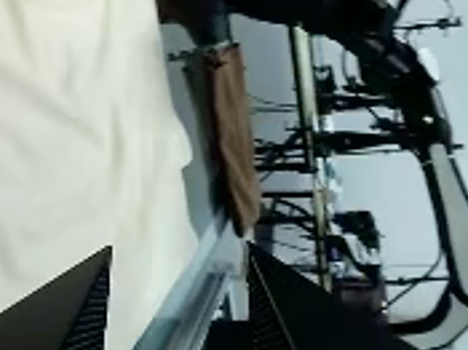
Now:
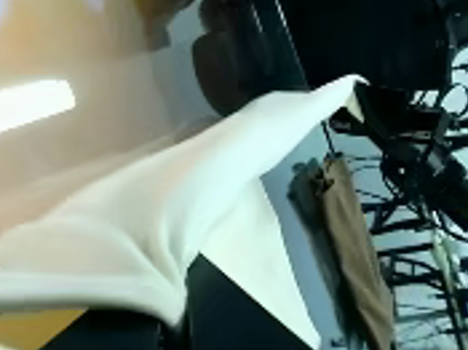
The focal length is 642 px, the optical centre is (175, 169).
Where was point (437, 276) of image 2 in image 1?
[311, 220]
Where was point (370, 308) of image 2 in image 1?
[240, 188]
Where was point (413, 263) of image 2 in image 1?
[292, 206]
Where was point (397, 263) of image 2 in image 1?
[278, 204]
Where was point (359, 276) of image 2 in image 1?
[235, 156]
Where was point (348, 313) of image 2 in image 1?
[219, 188]
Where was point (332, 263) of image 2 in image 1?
[213, 137]
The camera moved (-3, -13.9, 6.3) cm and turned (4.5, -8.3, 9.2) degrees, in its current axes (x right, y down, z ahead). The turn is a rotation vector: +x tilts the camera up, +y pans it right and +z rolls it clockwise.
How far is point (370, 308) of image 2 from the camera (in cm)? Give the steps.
In image 1: (240, 188)
Lens distortion: small
With the camera's turn undone = (240, 188) rotated by (-4.5, 8.3, -9.2) degrees = (343, 221)
Disparity in y = 221 - 308 = -87 px
Pixels from centre = 221 - 169 = 52 px
Depth = (focal length × move down - pixels from centre × move ahead) / disparity = (642 × (-13.9) - 52 × 6.3) / (-87) = (-8923.8 - 327.6) / (-87) = -9251.4 / (-87) = 106.3 cm
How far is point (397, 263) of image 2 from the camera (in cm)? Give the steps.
In image 1: (278, 204)
Lens distortion: small
With the camera's turn undone = (278, 204) rotated by (-4.5, 8.3, -9.2) degrees = (386, 232)
Disparity in y = 232 - 263 = -31 px
Pixels from centre = 232 - 169 = 63 px
Depth = (focal length × move down - pixels from centre × move ahead) / disparity = (642 × (-13.9) - 63 × 6.3) / (-31) = (-8923.8 - 396.9) / (-31) = -9320.7 / (-31) = 300.7 cm
